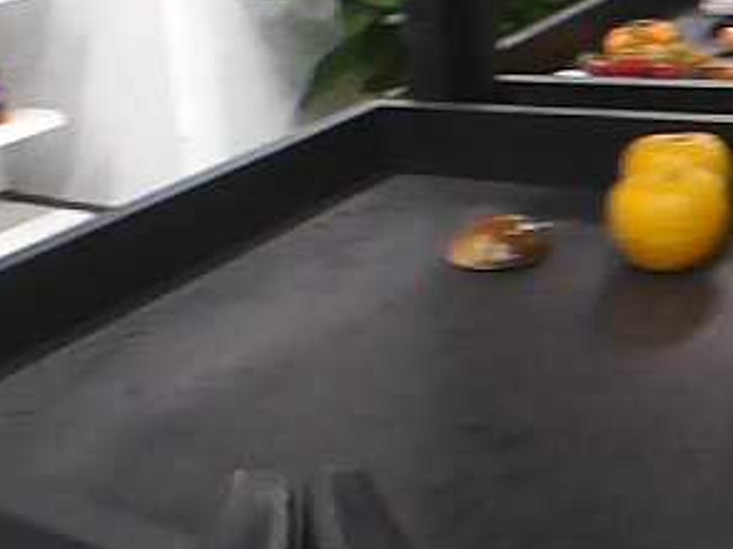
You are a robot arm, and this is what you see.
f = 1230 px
What is the depth value of the surface at x=567, y=472 in millimeters? 677 mm.
Camera-wise, the surface at x=63, y=405 or the surface at x=335, y=198, which is closer? The surface at x=63, y=405.
Depth check: which is nearer the camera, the surface at x=78, y=41 or the surface at x=724, y=235? The surface at x=724, y=235.
Determine whether the surface at x=484, y=353 is located at a distance greater than 350 mm from the camera. Yes.
What's the distance from my viewpoint to the surface at x=203, y=48 in millimeters? 2794 mm.
what's the real distance the surface at x=63, y=405 to the surface at x=203, y=48
Measure in millimeters. 2091 mm.
Distance, the surface at x=724, y=235 to the surface at x=567, y=472 in millimeters? 332 mm.
Can you measure the surface at x=335, y=198 to the surface at x=484, y=353 in millimeters? 374 mm.
